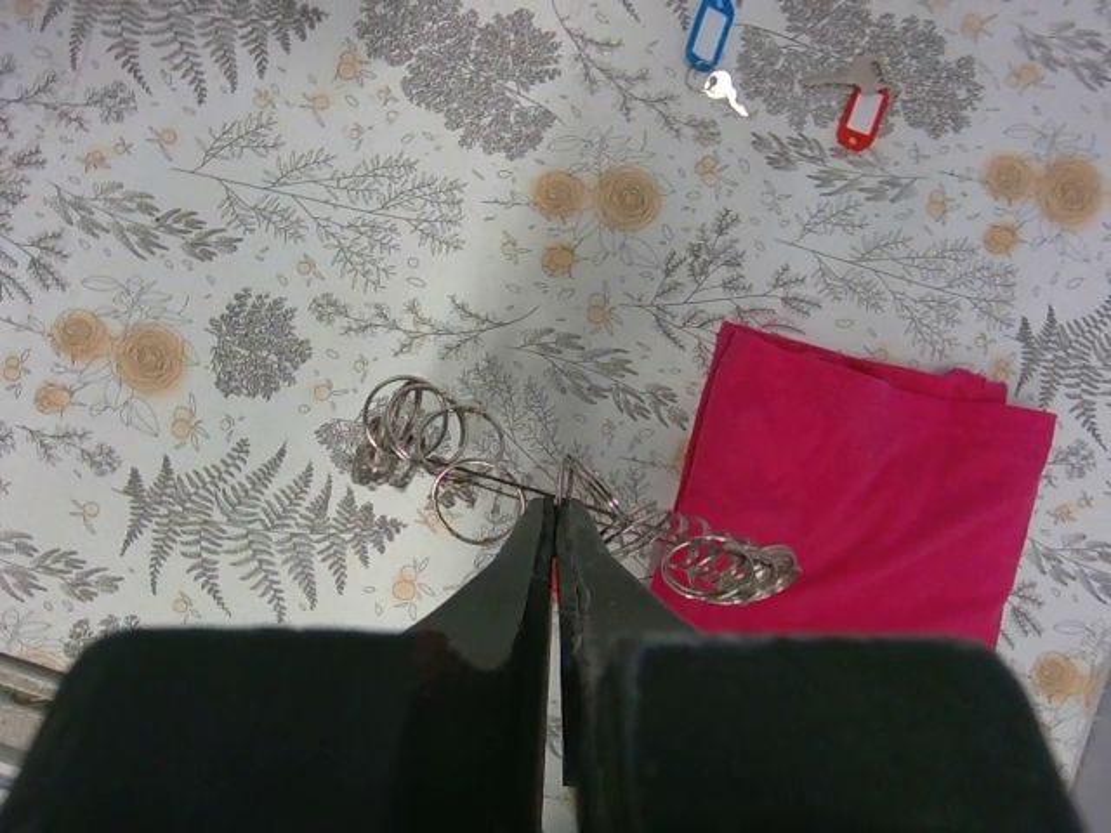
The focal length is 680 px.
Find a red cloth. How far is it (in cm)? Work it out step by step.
Location: (870, 486)
Opposite edges: (684, 470), (1024, 539)
Apparent span = sqrt((1024 - 684)**2 + (539 - 470)**2) = 347 px
Real span ~ 20.5 cm
Depth = focal length * real span / apparent span = 680 * 20.5 / 347 = 40.2 cm
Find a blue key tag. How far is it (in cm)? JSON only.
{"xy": [709, 32], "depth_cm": 40.5}
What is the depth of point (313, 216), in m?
0.389
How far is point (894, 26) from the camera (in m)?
0.416
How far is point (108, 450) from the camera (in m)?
0.379
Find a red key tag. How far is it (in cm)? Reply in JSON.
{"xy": [860, 117], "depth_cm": 40.9}
